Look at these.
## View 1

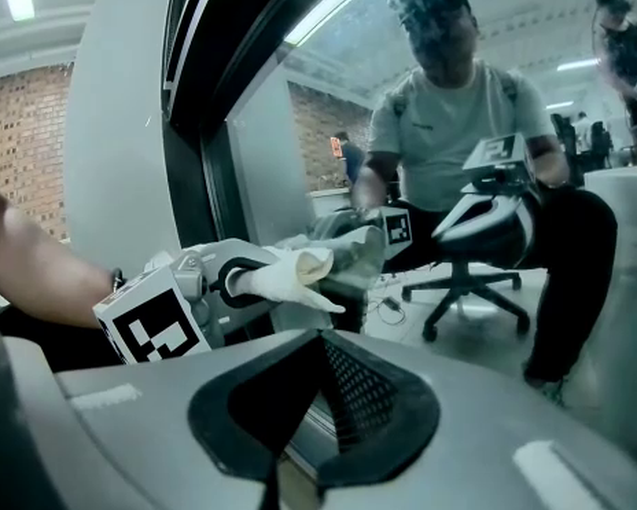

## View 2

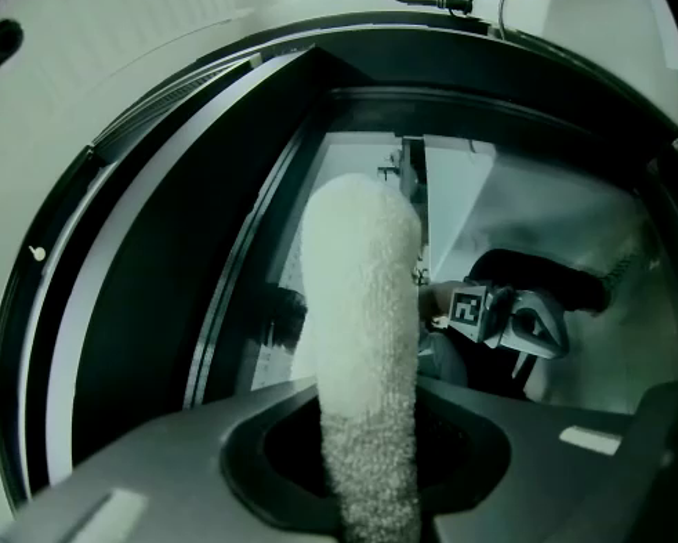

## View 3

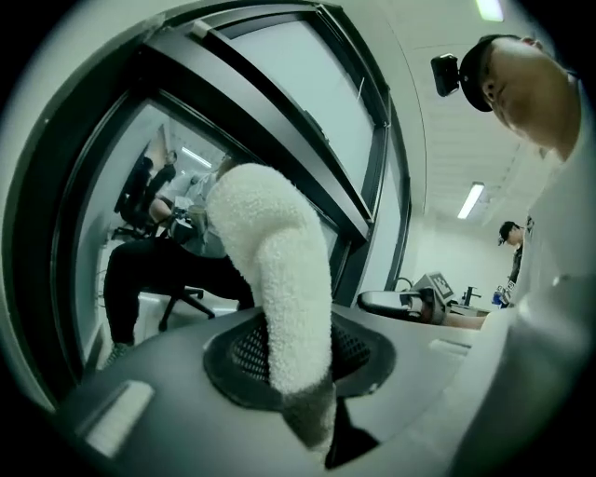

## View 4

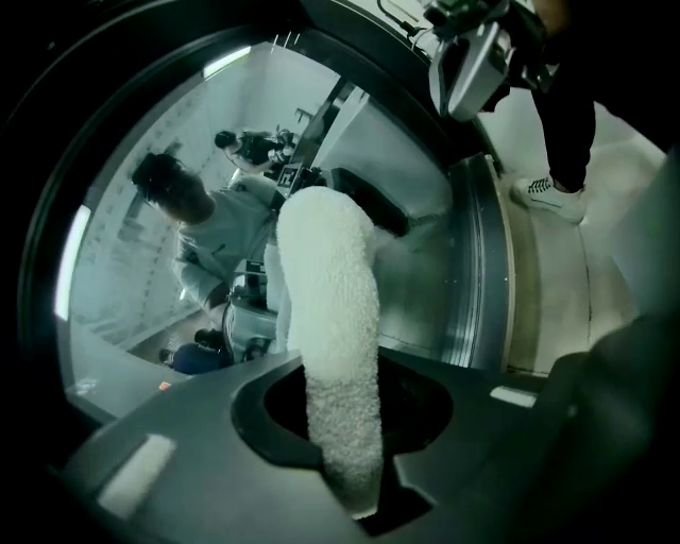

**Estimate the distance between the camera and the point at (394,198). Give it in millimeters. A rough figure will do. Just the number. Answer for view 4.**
681

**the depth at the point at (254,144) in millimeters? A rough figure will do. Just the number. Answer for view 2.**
184

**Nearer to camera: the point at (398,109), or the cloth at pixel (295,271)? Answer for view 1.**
cloth at pixel (295,271)

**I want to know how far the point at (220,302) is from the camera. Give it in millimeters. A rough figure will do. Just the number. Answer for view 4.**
397

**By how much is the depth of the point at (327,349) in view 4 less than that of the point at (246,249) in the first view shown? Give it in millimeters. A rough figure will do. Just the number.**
143

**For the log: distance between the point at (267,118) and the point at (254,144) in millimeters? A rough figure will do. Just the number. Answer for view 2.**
38

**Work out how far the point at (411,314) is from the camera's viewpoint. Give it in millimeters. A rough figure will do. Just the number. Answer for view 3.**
174

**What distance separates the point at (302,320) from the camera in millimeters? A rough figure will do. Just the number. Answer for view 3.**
74

